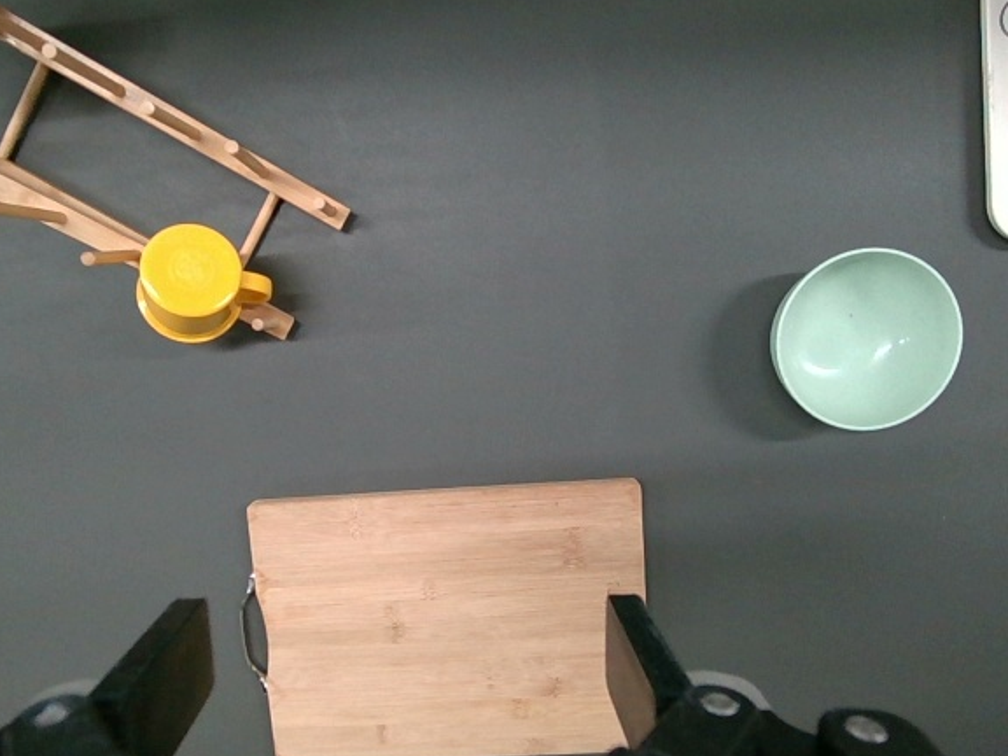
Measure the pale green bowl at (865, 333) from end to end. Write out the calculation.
Physical size ≈ 12.9 cm
Edges: (805, 275), (932, 401)
Size in pixels = √((932 - 805)² + (401 - 275)²) = 179 px
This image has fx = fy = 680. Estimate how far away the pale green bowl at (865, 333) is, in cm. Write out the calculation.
Depth = focal length × physical size / size in pixels = 680 × 12.9 / 179 = 49.0 cm
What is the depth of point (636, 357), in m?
0.559
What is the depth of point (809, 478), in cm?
56.2
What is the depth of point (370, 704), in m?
0.591
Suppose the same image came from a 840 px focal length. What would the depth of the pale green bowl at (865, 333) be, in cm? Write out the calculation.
Depth = focal length × physical size / size in pixels = 840 × 12.9 / 179 = 60.5 cm
